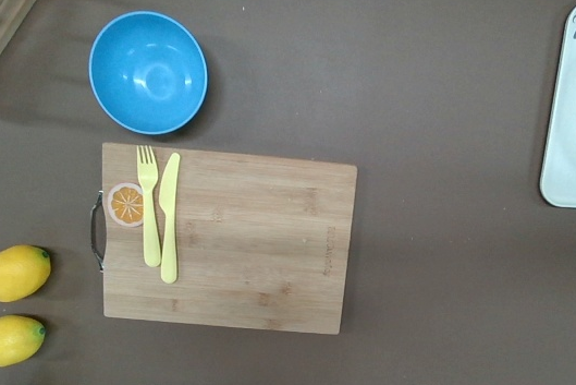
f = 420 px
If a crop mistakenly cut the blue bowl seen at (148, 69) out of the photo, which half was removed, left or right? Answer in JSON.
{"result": "left"}
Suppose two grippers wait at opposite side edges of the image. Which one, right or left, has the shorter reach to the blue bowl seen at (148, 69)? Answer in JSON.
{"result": "left"}
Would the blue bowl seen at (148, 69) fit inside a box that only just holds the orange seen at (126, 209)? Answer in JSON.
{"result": "no"}
